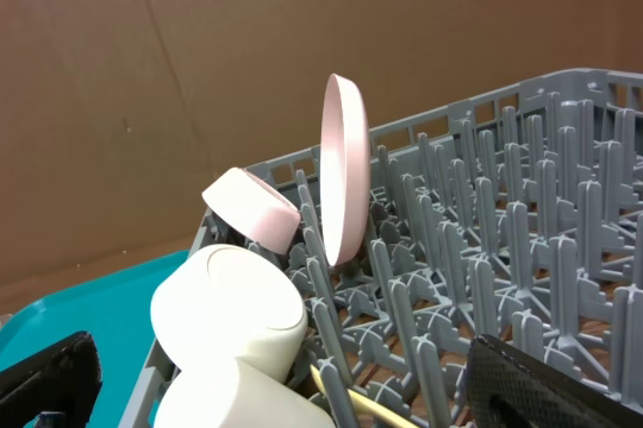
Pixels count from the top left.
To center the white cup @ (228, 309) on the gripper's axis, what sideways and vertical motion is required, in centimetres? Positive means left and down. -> (3.5, 9.2)
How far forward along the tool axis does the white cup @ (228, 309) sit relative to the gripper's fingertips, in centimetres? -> 13.1
